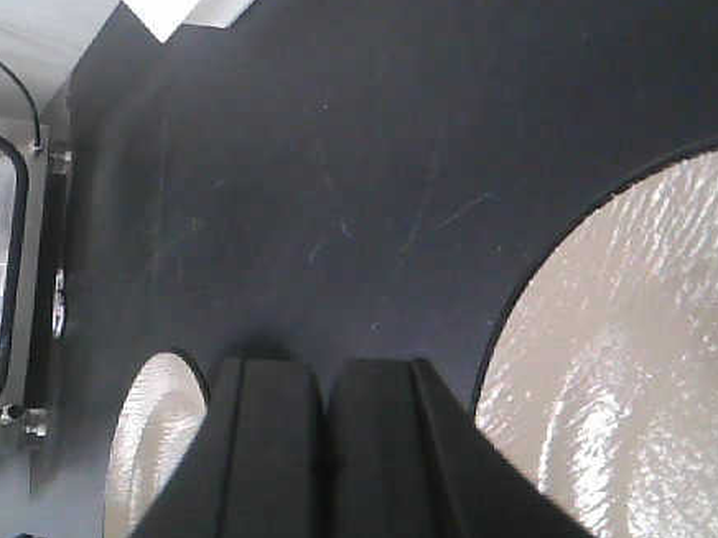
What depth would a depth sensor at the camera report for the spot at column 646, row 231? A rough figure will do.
0.25 meters
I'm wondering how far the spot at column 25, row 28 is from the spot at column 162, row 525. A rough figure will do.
1.20 meters
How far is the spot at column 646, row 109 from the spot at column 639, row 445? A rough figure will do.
0.12 meters
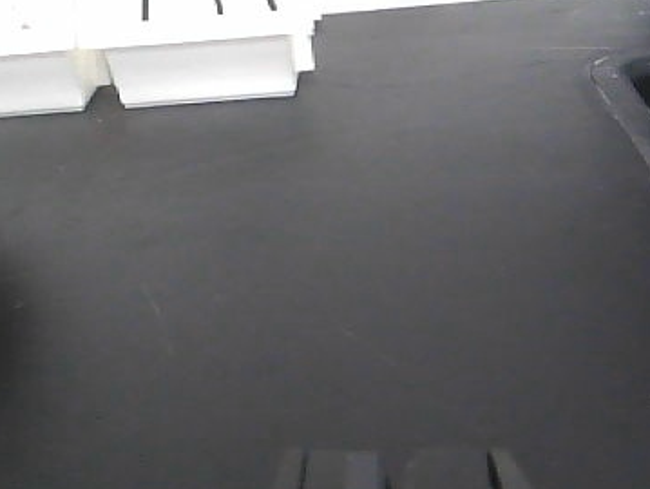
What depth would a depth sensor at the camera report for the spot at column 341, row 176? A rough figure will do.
0.55 meters
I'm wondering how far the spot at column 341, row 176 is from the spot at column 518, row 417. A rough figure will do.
0.24 meters
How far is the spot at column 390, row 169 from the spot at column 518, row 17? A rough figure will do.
0.31 meters
